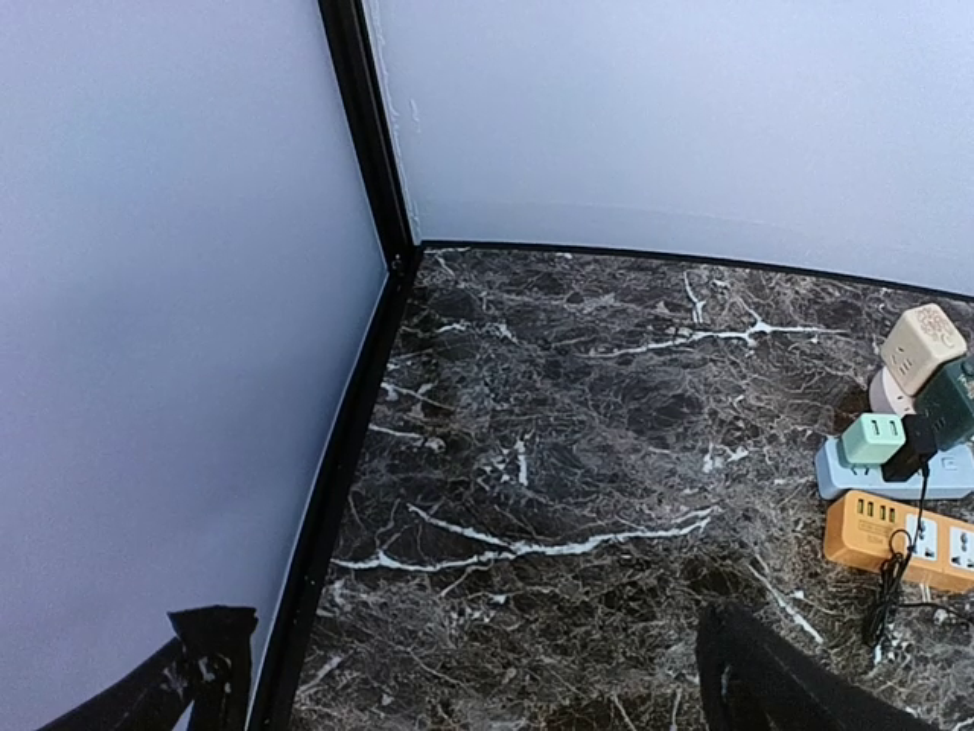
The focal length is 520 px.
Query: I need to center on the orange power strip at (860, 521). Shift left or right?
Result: right
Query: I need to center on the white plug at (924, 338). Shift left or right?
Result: right
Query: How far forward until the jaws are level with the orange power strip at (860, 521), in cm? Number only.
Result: 16.8
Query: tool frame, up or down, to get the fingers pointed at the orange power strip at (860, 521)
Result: down
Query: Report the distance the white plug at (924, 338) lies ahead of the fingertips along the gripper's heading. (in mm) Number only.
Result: 245
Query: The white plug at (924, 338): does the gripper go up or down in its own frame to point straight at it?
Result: down
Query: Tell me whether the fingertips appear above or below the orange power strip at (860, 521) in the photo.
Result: below
